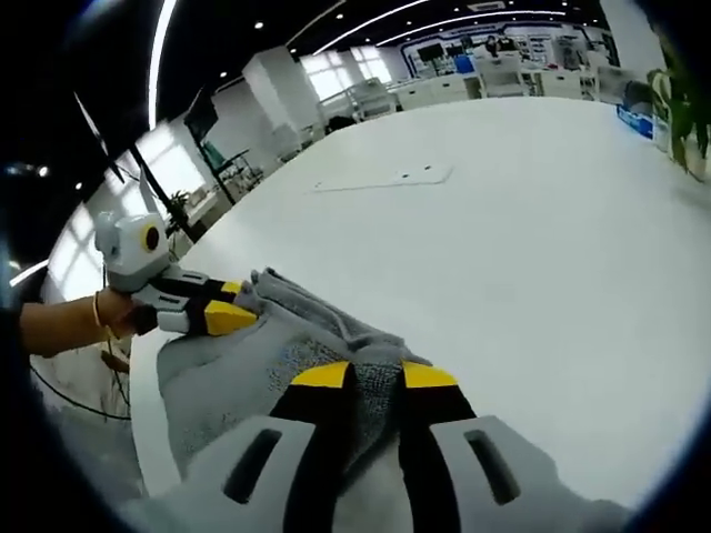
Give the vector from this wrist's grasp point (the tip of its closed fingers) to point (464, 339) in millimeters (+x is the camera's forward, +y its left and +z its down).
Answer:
(2, -48, -6)

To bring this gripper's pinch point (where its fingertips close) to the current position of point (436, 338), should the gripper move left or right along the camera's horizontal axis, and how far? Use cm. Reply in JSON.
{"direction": "right", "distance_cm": 3.2}

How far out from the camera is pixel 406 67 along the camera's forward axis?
4.991m

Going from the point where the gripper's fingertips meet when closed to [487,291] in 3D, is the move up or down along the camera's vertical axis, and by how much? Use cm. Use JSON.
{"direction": "up", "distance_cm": 3.3}

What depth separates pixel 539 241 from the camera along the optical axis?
0.152 m

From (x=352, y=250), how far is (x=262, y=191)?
0.567m

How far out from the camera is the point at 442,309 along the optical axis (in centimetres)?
15.2

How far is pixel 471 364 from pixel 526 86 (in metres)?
2.505

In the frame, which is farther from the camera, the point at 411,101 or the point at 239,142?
the point at 239,142

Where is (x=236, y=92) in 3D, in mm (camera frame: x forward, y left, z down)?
(3495, 2818, -3560)

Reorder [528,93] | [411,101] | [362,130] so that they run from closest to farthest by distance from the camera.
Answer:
[362,130]
[528,93]
[411,101]

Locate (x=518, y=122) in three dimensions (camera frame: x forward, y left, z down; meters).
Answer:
(0.344, -0.303, -0.275)

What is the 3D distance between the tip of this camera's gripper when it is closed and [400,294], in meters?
0.058

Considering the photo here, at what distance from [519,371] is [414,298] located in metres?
0.091

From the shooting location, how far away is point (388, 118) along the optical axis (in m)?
0.770

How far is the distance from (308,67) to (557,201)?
6.236 meters

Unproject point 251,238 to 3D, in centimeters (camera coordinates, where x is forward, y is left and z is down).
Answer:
(39.8, 21.5, -3.9)

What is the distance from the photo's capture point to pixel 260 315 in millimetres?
184

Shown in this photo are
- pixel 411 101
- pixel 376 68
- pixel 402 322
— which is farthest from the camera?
pixel 376 68

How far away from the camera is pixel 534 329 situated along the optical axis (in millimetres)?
112

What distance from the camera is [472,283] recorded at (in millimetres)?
156

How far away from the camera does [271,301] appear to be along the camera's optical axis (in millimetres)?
181

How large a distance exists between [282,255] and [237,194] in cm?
222.4

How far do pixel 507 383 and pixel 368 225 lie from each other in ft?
0.689

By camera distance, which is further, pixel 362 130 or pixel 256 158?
pixel 256 158

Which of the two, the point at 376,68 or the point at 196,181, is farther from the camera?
the point at 376,68

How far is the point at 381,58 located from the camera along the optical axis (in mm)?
5035
